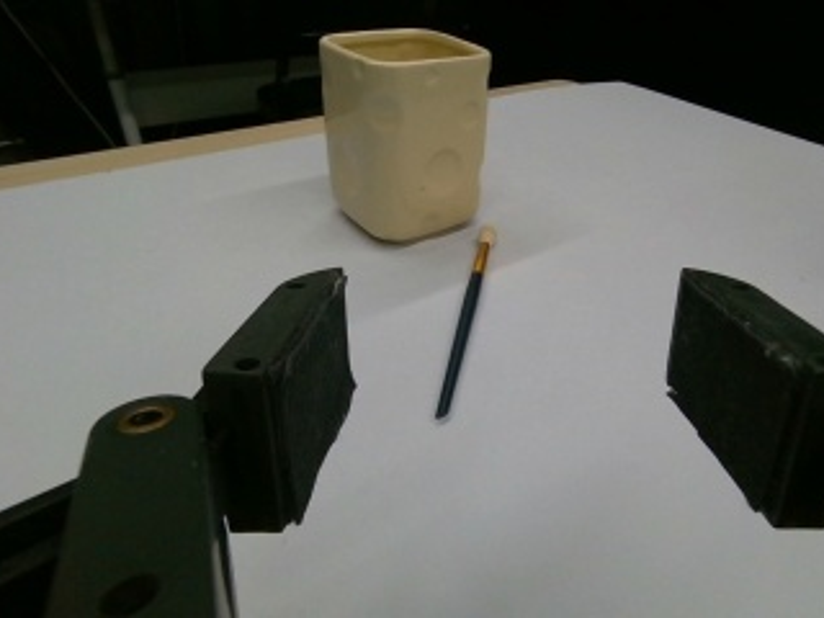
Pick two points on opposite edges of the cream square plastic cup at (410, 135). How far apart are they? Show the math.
True size: about 9.6 cm
Endpoints: (328, 135), (485, 135)
Apparent size = 485 - 328 = 157 px
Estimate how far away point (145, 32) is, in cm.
138.7
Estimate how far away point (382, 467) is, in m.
0.22
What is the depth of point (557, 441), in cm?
23.4
